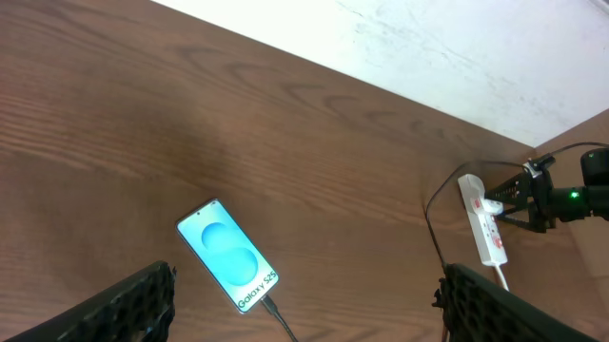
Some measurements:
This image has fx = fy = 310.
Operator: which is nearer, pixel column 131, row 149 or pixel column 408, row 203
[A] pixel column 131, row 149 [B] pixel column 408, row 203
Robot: A
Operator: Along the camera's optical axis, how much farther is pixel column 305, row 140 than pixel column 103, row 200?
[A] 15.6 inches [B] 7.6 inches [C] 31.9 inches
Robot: B
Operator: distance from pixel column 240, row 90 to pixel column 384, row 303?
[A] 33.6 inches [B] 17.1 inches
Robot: B
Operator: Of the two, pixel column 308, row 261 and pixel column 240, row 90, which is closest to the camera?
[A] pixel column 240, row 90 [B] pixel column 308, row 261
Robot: B
